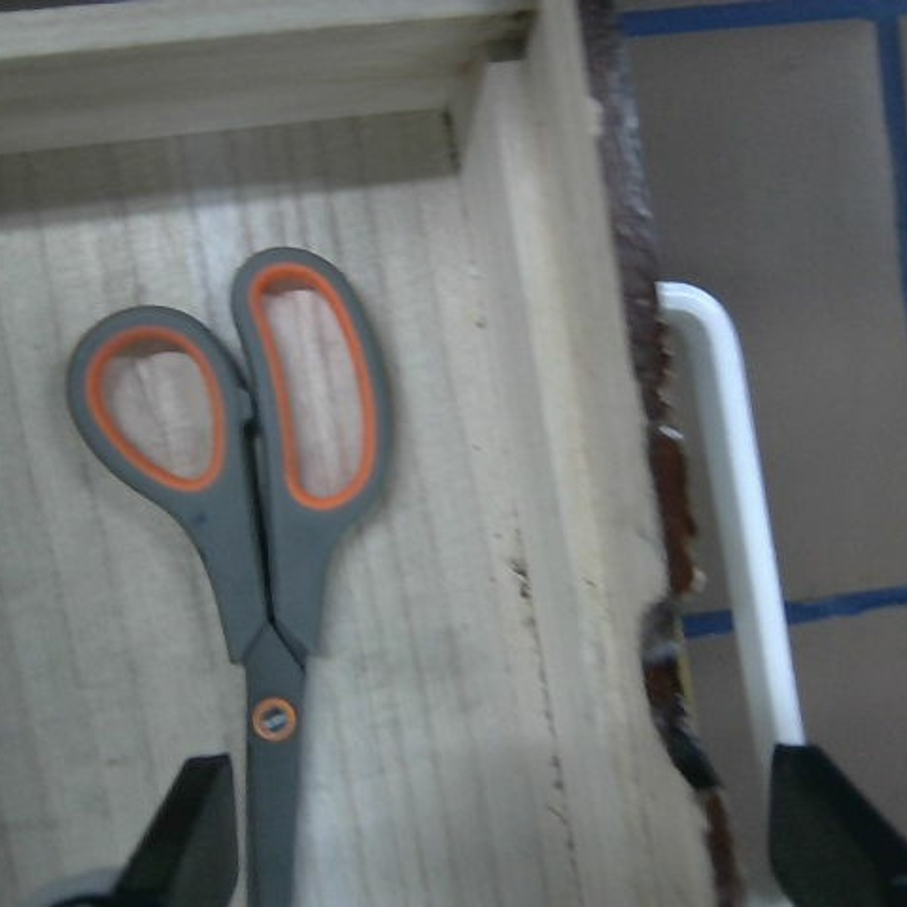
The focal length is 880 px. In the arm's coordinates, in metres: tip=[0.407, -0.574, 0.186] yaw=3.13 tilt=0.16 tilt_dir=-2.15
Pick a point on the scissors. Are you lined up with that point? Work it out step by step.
Scissors: pixel (265, 539)
Spot straight below the gripper: (449, 672)
Gap right in the image ≈ -0.048 m
Gap up in the image ≈ 0.037 m
Image right, in the arm's axes = (cos(yaw), sin(yaw)) = (cos(3.13), sin(3.13)) = (-1.000, 0.012)
Image up, in the arm's axes = (-sin(yaw), cos(yaw)) = (-0.012, -1.000)
Move = gap right × image right + gap up × image up = -0.048 × (-1.000, 0.012) + 0.037 × (-0.012, -1.000) = (0.048, -0.038) m
Goal = tip + move = (0.407, -0.574) + (0.048, -0.038) = (0.455, -0.612) m
Distance to move = √(0.048² + (-0.038)²) = 0.061 m
Lined up (within 0.02 m)? 0.061 ≥ 0.02, so no
